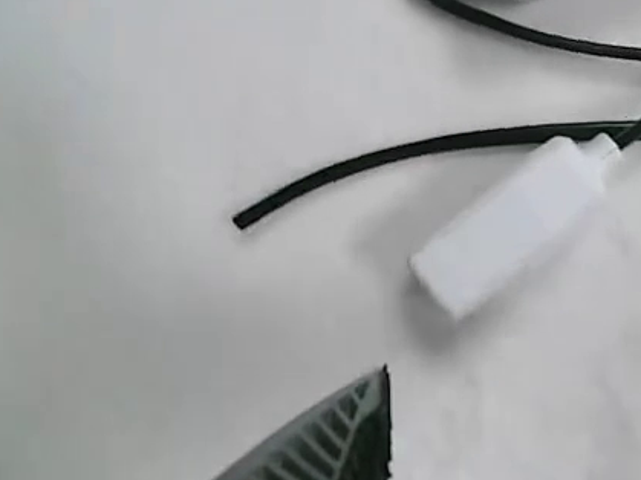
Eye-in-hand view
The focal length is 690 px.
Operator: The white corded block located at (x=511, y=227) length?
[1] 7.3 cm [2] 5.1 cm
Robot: [2]
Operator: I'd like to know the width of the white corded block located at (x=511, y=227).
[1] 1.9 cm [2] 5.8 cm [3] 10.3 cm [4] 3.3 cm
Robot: [1]
